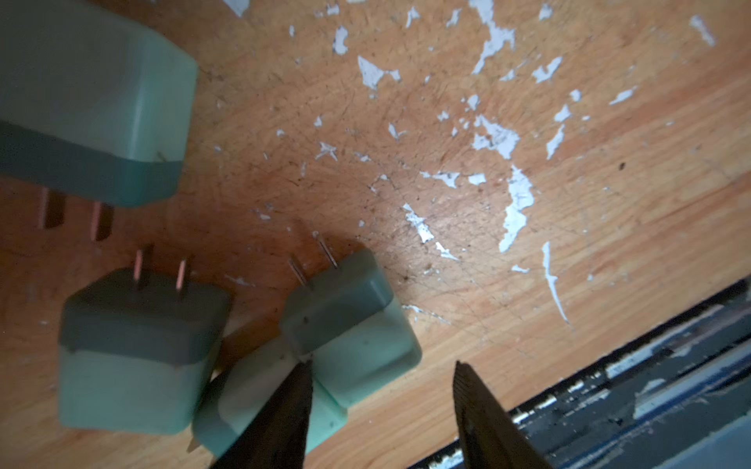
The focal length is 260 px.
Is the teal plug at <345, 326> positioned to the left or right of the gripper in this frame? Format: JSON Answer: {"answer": "left"}
